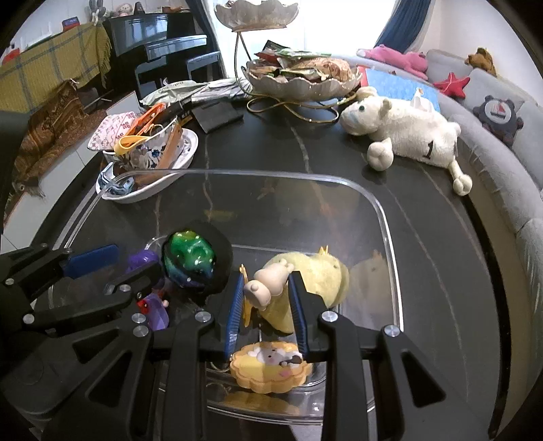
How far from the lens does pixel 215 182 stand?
0.17 m

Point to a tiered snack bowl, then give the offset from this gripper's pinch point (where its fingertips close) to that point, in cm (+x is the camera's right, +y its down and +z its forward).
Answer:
(302, 85), offset (6.8, -29.1, 19.7)

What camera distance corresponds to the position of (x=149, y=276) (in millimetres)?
127

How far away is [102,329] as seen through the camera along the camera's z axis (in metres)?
0.06

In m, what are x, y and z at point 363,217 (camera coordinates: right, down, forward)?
(0.071, -0.002, 0.139)

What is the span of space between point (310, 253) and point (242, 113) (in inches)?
16.01

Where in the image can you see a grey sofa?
[509, 163]

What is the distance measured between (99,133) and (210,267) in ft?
1.09

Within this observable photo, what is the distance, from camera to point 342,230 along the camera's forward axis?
167 millimetres

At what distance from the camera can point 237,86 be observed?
552mm

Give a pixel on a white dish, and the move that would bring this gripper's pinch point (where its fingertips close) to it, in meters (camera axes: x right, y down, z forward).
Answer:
[193, 141], offset (-0.131, -0.179, 0.211)

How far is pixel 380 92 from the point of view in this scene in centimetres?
38.0

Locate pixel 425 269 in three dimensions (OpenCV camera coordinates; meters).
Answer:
(0.190, 0.058, 0.190)

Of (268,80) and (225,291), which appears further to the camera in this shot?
(268,80)

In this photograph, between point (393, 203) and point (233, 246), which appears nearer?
point (233, 246)

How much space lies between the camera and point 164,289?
0.19 metres

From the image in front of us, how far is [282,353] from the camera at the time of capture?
0.416 ft

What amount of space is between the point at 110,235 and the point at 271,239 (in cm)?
17.0

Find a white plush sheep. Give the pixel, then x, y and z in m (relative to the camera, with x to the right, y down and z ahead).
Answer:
[407,132], at (0.260, -0.162, 0.291)

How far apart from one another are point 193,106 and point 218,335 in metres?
0.50

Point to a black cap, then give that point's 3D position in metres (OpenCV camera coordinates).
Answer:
(195,260), at (-0.053, 0.029, 0.151)

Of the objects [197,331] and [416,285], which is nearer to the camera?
[197,331]

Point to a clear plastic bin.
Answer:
[381,217]
